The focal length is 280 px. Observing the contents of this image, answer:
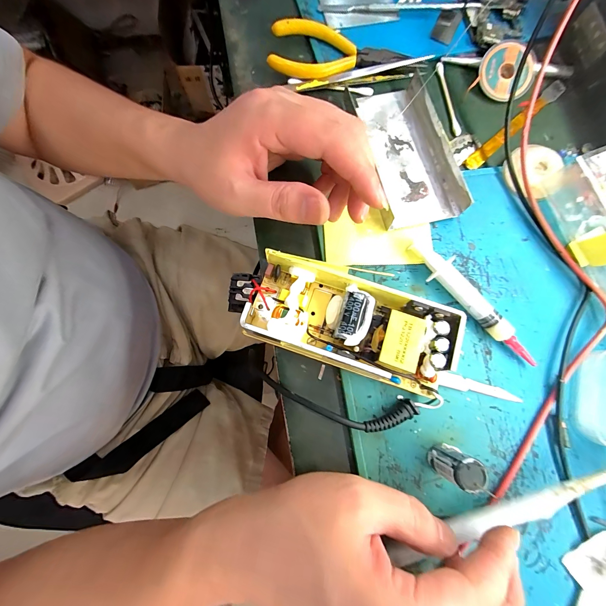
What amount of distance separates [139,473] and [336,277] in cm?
38.3

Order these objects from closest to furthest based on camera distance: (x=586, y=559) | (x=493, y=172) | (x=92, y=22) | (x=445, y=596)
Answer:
(x=445, y=596) < (x=586, y=559) < (x=493, y=172) < (x=92, y=22)

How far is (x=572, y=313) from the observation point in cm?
20.3

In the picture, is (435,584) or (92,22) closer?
(435,584)

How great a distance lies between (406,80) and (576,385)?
0.888ft

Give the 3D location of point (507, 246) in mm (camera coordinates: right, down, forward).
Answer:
(155, -43, 211)

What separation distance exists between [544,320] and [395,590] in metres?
0.195

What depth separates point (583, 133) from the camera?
0.225 m

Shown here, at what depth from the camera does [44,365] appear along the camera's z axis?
224 mm

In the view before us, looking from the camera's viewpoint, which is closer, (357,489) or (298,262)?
(357,489)

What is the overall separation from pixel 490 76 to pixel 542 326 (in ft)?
0.679

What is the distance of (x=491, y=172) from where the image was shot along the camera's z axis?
223 millimetres

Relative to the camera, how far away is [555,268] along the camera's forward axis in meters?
0.208

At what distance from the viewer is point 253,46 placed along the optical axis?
241 mm

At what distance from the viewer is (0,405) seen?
20.8 centimetres

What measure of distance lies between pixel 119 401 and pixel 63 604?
6.36 inches

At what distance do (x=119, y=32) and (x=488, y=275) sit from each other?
1640 mm

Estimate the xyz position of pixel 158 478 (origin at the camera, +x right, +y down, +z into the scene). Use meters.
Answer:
(-0.190, 0.231, 0.365)

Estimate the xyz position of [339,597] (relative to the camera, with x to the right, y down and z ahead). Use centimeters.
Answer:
(1.5, 12.2, 11.5)

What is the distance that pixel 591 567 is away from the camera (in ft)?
0.549

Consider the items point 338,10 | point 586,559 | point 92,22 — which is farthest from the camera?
point 92,22

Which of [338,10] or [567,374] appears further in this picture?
[338,10]

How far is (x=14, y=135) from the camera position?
26.4cm
